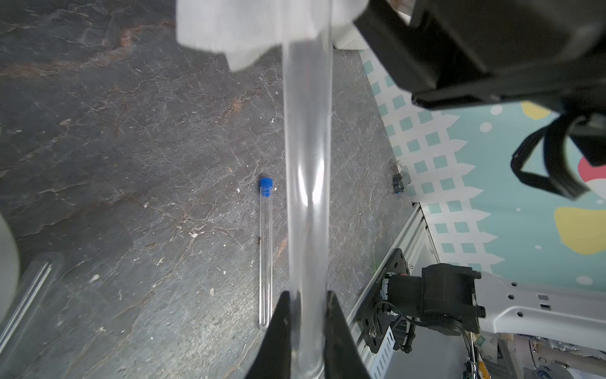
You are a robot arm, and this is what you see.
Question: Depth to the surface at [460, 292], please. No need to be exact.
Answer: The camera is 31 centimetres from the surface at [460, 292].

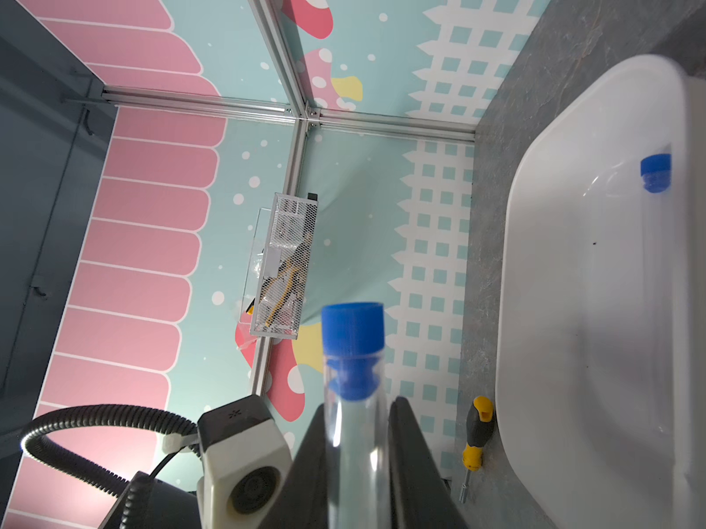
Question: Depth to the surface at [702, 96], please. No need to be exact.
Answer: The camera is 13 centimetres from the surface at [702, 96].

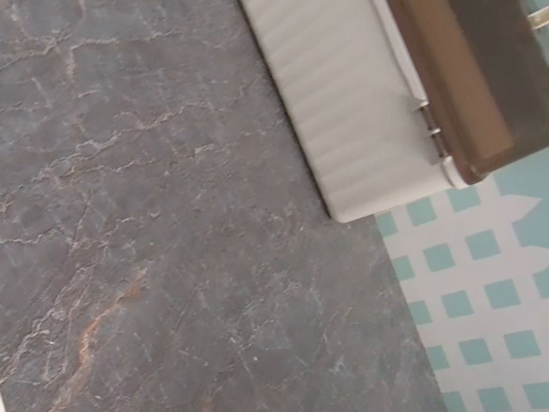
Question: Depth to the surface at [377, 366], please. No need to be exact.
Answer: The camera is 61 centimetres from the surface at [377, 366].

